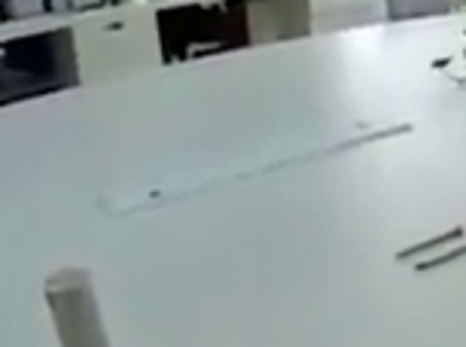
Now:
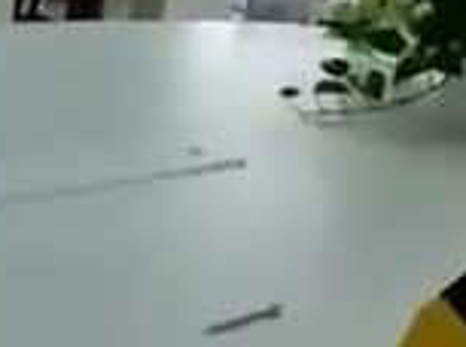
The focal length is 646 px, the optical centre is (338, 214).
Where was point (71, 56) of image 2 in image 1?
[226, 76]
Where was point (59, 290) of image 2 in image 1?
[250, 248]
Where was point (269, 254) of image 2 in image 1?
[448, 189]
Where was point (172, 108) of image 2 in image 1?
[333, 98]
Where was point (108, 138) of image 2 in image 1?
[276, 130]
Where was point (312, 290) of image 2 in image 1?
out of view
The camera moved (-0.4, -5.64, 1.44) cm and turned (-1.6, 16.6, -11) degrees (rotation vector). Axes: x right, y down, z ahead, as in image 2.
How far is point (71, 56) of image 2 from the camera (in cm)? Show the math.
In image 1: (226, 76)
Lens distortion: too large to triangulate
Depth by eye ≈ 80.8 cm
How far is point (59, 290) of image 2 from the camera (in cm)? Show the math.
In image 1: (250, 248)
Lens distortion: too large to triangulate
Depth by eye ≈ 35.4 cm
